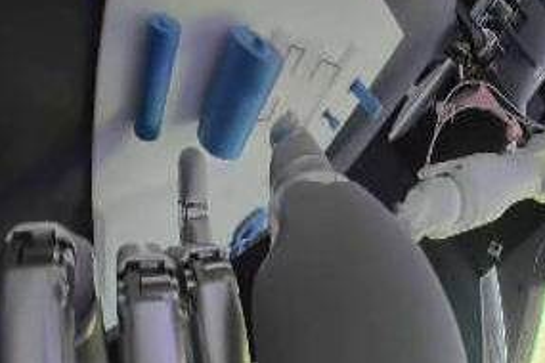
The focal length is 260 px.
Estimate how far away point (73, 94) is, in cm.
9.6
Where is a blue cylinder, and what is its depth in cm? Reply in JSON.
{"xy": [249, 65], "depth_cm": 11.9}
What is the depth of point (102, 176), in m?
0.14
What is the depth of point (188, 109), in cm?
15.2
